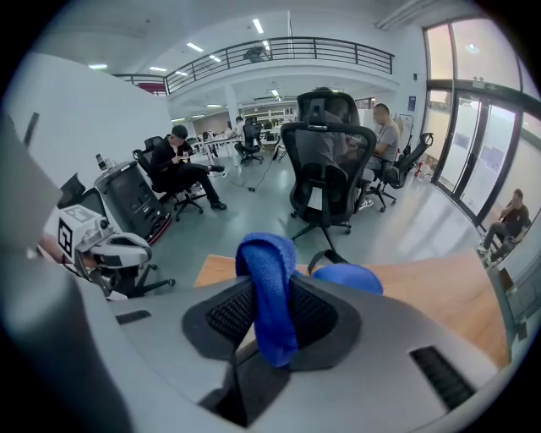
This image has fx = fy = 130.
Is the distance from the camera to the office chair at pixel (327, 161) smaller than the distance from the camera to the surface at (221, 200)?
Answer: yep
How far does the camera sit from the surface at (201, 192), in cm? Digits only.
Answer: 221.7
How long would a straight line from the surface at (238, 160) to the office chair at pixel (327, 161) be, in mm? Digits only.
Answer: 3249
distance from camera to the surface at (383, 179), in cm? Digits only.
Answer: 130.9
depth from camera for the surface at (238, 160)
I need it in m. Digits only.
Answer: 3.431
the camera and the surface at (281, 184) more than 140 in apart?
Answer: nope
